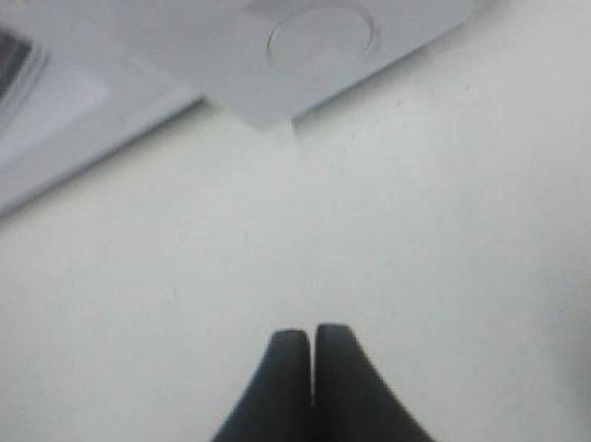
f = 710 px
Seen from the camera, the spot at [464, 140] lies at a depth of 9 inches.
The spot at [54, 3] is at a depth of 8 inches.
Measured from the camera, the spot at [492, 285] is 8 inches away.
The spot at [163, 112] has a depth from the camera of 10 inches.
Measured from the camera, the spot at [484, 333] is 8 inches away.
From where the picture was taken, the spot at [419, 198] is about 9 inches away.
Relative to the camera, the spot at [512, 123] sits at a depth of 9 inches.
